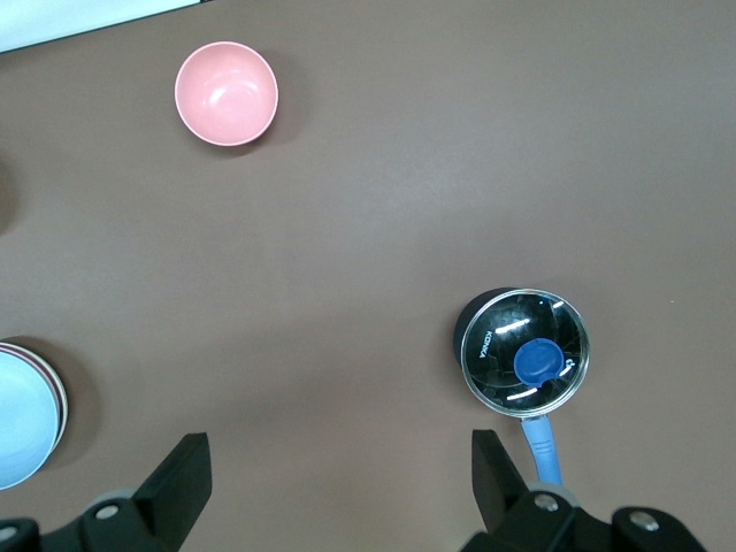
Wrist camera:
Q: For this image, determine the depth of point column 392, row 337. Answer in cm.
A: 66.8
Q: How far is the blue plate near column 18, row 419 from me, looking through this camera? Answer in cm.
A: 63.7
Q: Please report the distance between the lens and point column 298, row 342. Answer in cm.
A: 66.7
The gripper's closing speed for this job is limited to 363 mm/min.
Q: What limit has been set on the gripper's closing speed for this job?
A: The gripper's closing speed is limited to 363 mm/min.
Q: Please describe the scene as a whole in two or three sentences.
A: A pink bowl sits towards the upper left of a smooth greyish-brown surface, and a dark pan with a clear lid, a blue knob and a blue handle stands towards the lower right. A stack of round dishes with a light blue one on top is cut off by the left edge. Two black gripper fingers extend into view from the bottom, and a pale, straight-edged object is partly visible in the upper left corner.
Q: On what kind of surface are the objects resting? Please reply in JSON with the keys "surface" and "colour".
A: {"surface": "plain, smooth, flat surface", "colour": "greyish brown"}
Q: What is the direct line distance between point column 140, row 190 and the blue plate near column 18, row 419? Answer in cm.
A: 37.4
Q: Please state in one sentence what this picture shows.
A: The picture shows a pink bowl, a lidded pan with a blue handle, and a partly visible stack of round dishes on a plain surface, with dark gripper parts at the lower edge.
